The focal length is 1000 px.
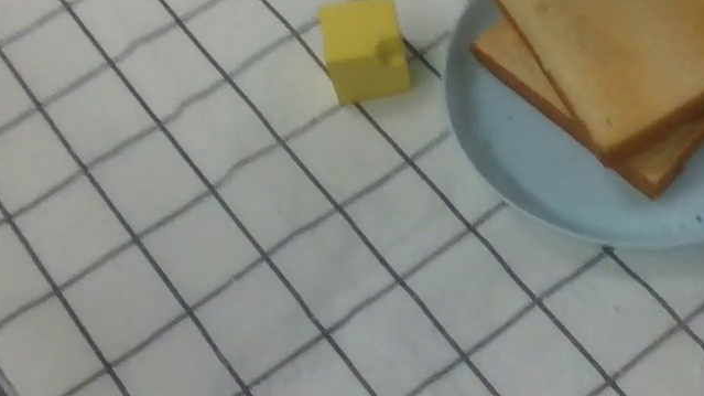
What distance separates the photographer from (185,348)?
17.51 inches

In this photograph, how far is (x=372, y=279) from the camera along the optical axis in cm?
44.4

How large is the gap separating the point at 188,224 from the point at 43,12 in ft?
0.523

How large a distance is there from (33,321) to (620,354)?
0.259 m

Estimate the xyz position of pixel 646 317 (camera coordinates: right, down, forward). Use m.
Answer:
(0.124, 0.050, 0.410)

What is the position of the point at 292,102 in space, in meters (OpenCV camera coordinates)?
(-0.028, -0.046, 0.501)

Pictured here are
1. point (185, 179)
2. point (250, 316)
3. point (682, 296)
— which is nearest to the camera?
point (682, 296)

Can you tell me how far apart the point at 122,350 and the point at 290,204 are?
0.319 feet

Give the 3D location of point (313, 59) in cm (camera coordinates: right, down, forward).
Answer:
(-1.8, -6.8, 51.1)

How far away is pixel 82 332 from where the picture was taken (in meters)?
0.459

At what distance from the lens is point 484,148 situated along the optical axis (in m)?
0.464

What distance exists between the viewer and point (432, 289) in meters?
0.436

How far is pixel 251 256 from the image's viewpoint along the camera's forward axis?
461mm

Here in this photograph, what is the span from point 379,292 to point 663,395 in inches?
5.13

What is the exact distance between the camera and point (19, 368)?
45.6cm

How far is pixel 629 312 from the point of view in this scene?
0.412 meters

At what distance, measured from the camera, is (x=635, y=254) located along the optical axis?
1.396 ft

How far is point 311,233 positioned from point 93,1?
189 mm

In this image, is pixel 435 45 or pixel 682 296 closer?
pixel 682 296

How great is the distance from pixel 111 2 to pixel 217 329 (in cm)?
20.2

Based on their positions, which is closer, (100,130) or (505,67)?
(505,67)

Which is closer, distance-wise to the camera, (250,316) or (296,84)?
(250,316)

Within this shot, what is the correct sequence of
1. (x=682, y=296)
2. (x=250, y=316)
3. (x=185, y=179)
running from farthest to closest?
(x=185, y=179) > (x=250, y=316) > (x=682, y=296)
